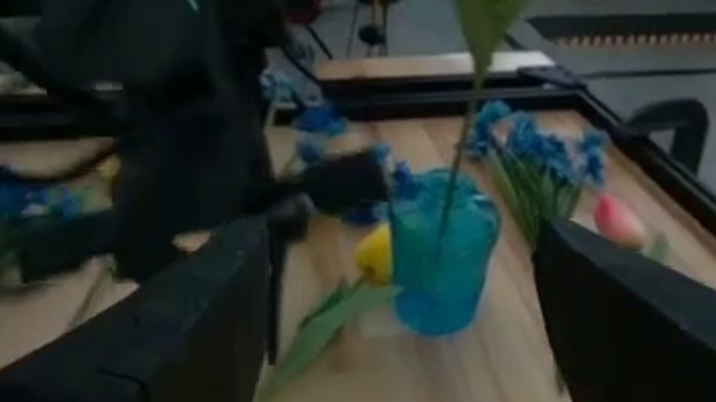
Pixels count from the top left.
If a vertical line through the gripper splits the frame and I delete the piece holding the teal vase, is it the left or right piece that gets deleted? Right.
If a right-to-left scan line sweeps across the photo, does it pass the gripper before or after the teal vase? After.
